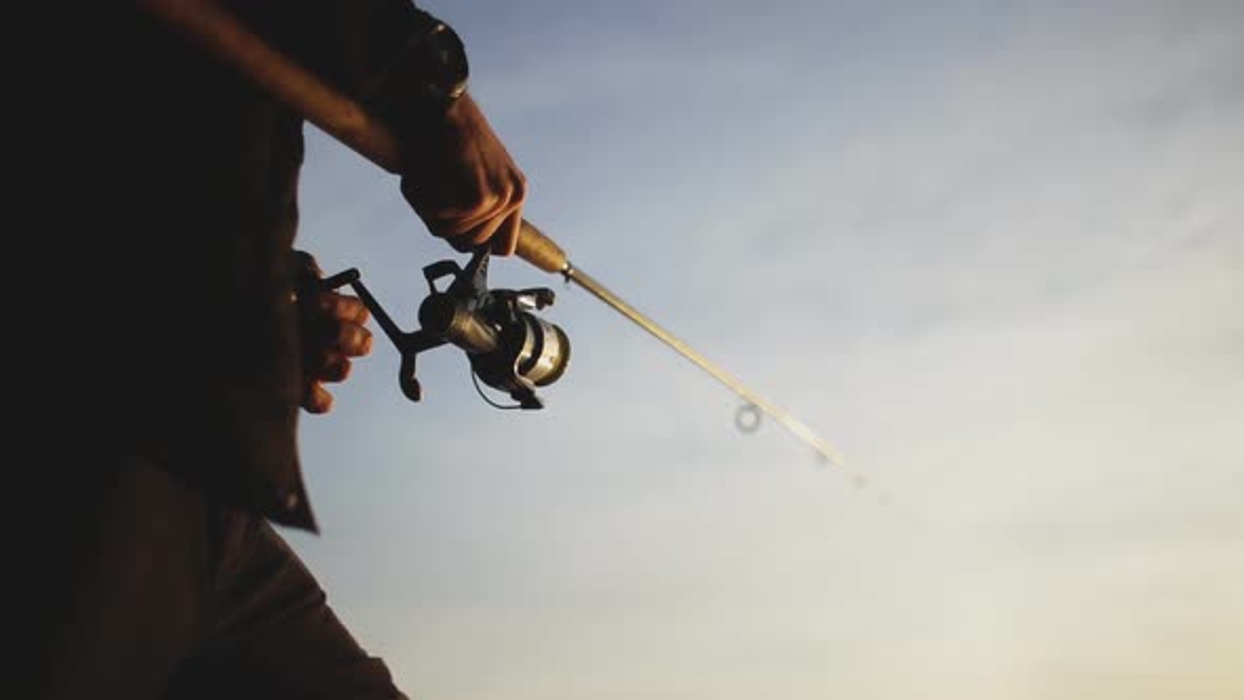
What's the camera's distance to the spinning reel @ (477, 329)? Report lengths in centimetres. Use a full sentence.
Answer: The spinning reel @ (477, 329) has a depth from the camera of 84.2 cm.
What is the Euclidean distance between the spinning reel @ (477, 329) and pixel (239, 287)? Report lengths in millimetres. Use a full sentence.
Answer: The spinning reel @ (477, 329) and pixel (239, 287) sit about 286 mm from each other.
